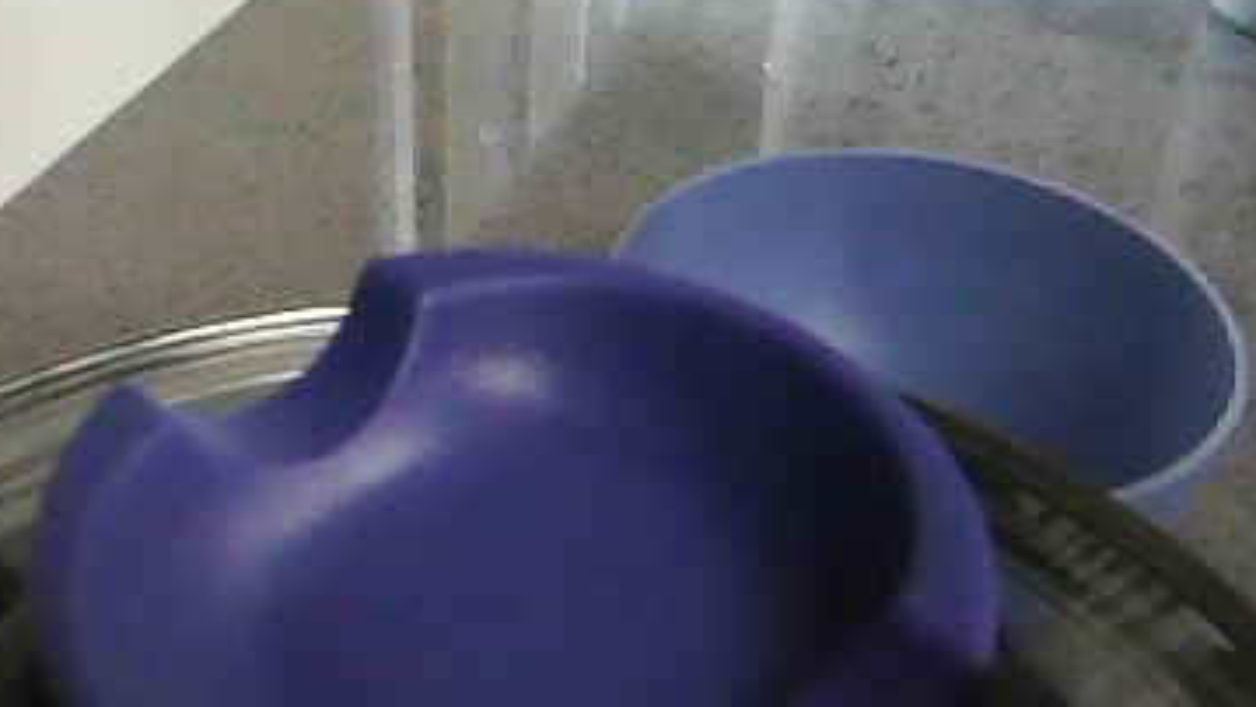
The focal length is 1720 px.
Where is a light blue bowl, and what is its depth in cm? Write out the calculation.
Pixel: (984, 288)
Opposite edges: (729, 167), (1239, 414)
Size in the image = sqrt((1239 - 729)^2 + (414 - 167)^2) = 567 px
Actual size ≈ 14.3 cm
Distance = focal length * actual size / size in the image = 1720 * 14.3 / 567 = 43.4 cm
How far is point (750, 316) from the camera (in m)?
0.137
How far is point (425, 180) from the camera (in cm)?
58.3
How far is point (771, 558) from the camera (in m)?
0.124
